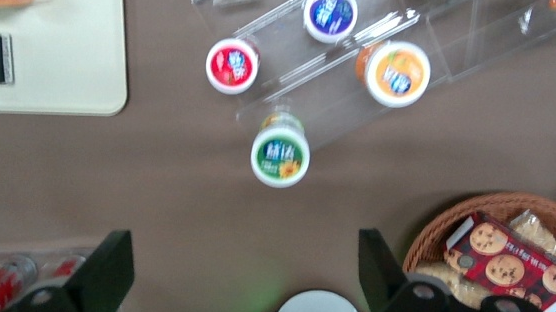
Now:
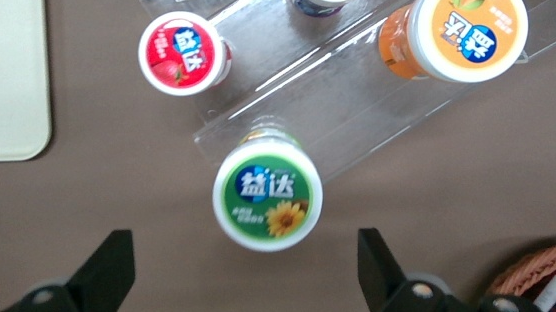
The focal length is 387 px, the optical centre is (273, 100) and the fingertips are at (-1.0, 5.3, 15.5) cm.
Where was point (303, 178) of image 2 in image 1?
[299, 148]
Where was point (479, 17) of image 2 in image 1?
[402, 68]
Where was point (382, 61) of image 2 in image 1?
[356, 77]
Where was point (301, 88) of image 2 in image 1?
[305, 87]
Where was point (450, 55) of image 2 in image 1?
[385, 89]
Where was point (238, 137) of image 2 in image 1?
[263, 116]
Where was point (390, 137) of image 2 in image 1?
[358, 123]
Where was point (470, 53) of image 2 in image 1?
[396, 88]
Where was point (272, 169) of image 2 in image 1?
[284, 142]
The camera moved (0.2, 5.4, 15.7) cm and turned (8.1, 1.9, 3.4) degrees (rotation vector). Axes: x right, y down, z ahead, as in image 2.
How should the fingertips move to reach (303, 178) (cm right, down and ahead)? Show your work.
In image 1: (299, 148)
Lens distortion: small
With the camera's turn undone = (299, 148) rotated by (-8.1, -1.9, -3.4) degrees = (291, 203)
Shift in y = 203 − 178 = 25 px
Pixels from centre = 203 − 100 = 103 px
Depth = (focal length × move down − pixels from centre × move ahead) / shift = (387 × 5.4 − 103 × 15.7) / 25 = (2089.8 − 1617.1) / 25 = 472.7 / 25 = 18.9 cm
Right of the camera = (x − centre x) × depth / focal length = (303 − 273) × 18.9 / 387 = 1.5 cm
Down from the camera = (y − centre y) × depth / focal length = (178 − 100) × 18.9 / 387 = 3.8 cm
Offset = (right, down, depth) − fingertips = (1.5, 3.8, 18.9) − (-1.0, 5.3, 15.5) = (2.5, -1.5, 3.4) cm
Would the fingertips close on that exact spot? no
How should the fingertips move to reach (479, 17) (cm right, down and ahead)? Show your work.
In image 1: (402, 68)
Lens distortion: small
With the camera's turn undone = (402, 68) rotated by (-8.1, -1.9, -3.4) degrees = (387, 116)
Shift in y = 116 − 17 = 99 px
Pixels from centre = 116 − 100 = 16 px
Depth = (focal length × move down − pixels from centre × move ahead) / shift = (387 × 5.4 − 16 × 15.7) / 99 = (2089.8 − 251.2) / 99 = 1838.6 / 99 = 18.6 cm
Right of the camera = (x − centre x) × depth / focal length = (479 − 273) × 18.6 / 387 = 9.9 cm
Down from the camera = (y − centre y) × depth / focal length = (17 − 100) × 18.6 / 387 = -4.0 cm
Offset = (right, down, depth) − fingertips = (9.9, -4.0, 18.6) − (-1.0, 5.3, 15.5) = (10.9, -9.3, 3.1) cm
Would the fingertips close on that exact spot? no
